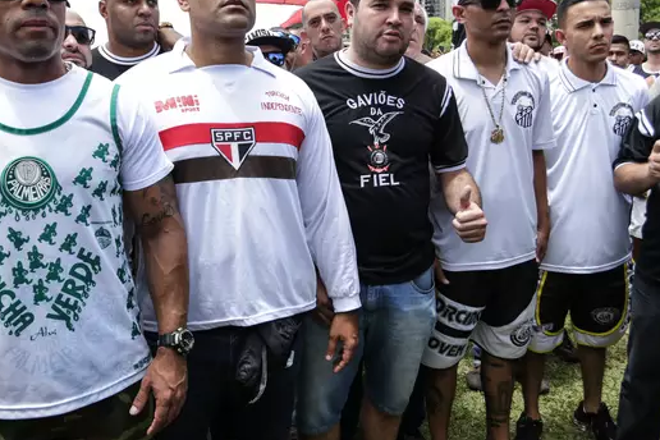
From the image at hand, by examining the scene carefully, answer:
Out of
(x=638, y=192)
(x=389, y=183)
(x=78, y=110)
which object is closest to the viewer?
(x=78, y=110)

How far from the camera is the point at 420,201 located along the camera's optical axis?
112 inches

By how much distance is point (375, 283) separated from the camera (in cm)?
280

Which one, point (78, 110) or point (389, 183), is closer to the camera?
point (78, 110)

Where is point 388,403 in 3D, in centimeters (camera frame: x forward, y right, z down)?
(302, 27, 86)

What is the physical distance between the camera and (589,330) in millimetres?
3729

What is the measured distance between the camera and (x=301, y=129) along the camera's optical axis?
7.88ft

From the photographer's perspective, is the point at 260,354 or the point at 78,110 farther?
the point at 260,354

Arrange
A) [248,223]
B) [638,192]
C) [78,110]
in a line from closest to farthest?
1. [78,110]
2. [248,223]
3. [638,192]

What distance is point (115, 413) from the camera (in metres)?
2.01

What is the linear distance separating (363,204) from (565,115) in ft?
5.24

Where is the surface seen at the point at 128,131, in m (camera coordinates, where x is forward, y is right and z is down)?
(1.97, -0.64, -0.28)

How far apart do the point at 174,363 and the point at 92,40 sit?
2880mm

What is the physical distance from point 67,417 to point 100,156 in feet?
2.64

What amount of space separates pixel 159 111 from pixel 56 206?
0.58 metres

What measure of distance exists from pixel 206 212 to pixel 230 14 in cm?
74

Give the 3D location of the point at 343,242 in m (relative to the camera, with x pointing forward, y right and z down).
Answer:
(2.58, 0.05, 0.09)

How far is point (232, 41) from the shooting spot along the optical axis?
7.77 feet

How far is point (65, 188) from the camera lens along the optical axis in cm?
183

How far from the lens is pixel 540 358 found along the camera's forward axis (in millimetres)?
3707

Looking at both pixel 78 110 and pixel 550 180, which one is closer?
pixel 78 110

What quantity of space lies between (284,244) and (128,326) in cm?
64

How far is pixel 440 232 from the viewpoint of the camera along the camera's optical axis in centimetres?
320
